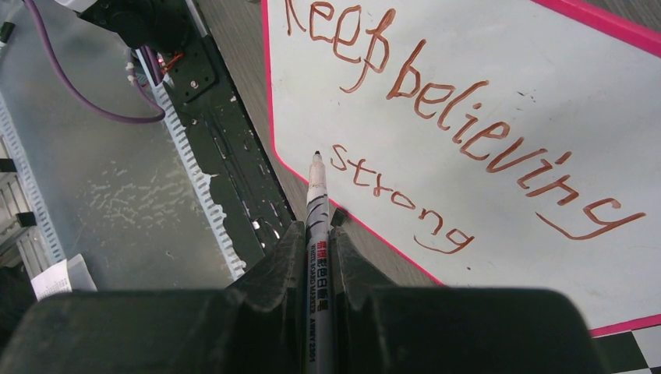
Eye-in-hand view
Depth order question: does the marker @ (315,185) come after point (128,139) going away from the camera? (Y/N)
N
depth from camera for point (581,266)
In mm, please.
225
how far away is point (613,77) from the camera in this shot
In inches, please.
5.9
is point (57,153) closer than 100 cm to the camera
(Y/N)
Y
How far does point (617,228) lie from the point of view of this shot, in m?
0.192
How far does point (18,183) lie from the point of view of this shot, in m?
0.660
